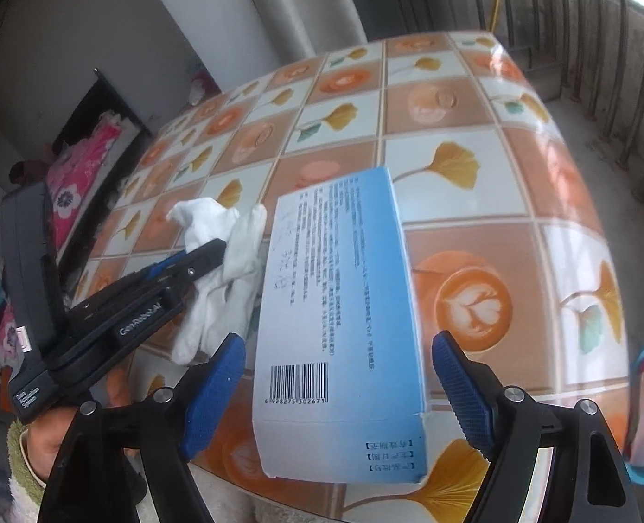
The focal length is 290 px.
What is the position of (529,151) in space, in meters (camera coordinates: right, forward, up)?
(0.134, 0.140, 0.073)

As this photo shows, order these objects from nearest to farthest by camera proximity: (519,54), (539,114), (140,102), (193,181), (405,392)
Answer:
(405,392) → (539,114) → (193,181) → (519,54) → (140,102)

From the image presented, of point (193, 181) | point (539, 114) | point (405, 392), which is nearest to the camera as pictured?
point (405, 392)

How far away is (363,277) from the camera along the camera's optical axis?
113 millimetres

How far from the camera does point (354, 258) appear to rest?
119 mm

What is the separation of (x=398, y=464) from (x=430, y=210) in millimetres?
122

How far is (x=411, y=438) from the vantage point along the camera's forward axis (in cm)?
7.6

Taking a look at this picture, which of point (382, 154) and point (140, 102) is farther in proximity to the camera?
point (140, 102)

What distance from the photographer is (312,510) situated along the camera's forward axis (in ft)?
0.298

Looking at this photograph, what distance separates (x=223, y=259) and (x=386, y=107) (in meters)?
0.180

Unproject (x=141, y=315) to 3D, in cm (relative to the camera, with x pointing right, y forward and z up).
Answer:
(-9.0, 12.0, -2.7)

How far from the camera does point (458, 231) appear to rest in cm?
13.0

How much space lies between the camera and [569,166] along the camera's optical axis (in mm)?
138

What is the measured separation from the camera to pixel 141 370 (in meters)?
0.169

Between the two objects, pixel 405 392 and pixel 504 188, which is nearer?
pixel 405 392

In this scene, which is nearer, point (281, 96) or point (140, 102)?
point (281, 96)

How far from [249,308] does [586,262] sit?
190mm

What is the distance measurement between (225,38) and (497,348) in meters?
1.000

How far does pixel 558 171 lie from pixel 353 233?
0.146 m

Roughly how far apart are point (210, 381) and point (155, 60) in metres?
1.852

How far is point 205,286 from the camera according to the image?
0.567 feet

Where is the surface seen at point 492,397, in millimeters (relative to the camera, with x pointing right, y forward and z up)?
(49, 65, -39)

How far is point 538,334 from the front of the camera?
0.090 m
